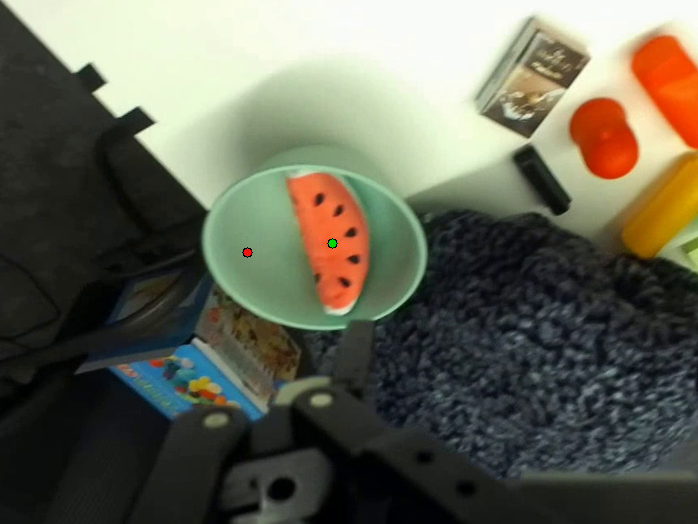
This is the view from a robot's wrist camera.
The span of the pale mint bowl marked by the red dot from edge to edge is 14.8 cm.
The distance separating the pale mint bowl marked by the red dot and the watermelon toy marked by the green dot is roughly 7.1 cm.
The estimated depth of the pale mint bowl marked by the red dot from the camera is 49.1 cm.
